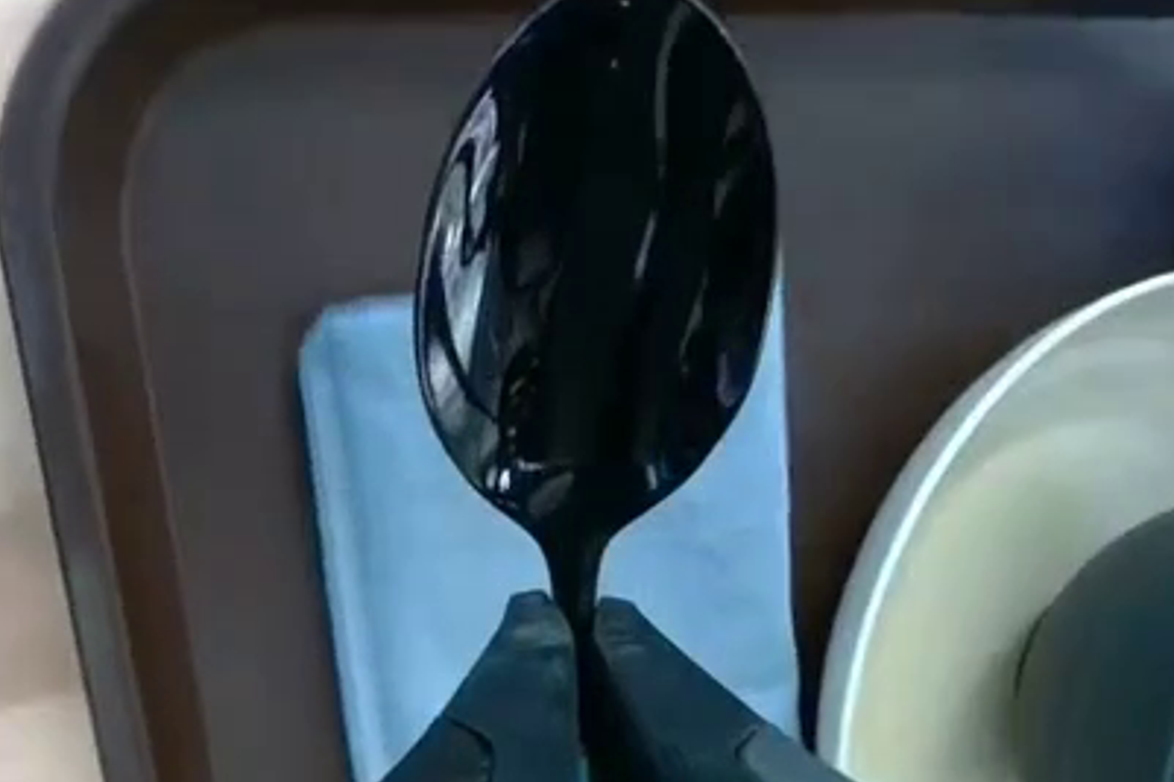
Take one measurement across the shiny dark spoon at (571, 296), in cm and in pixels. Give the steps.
Physical size ≈ 3.4 cm
Opposite edges: (423, 267), (759, 335)
Size in the image = sqrt((759 - 423)^2 + (335 - 267)^2) = 343 px
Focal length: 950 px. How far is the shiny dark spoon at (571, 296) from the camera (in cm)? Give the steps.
Distance from the camera = focal length * physical size / size in the image = 950 * 3.4 / 343 = 9.4 cm
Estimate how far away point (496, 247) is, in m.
0.093
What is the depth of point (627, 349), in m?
0.095
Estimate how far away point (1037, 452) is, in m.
0.287
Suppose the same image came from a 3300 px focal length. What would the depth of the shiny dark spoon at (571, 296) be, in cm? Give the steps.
Distance from the camera = focal length * physical size / size in the image = 3300 * 3.4 / 343 = 32.7 cm
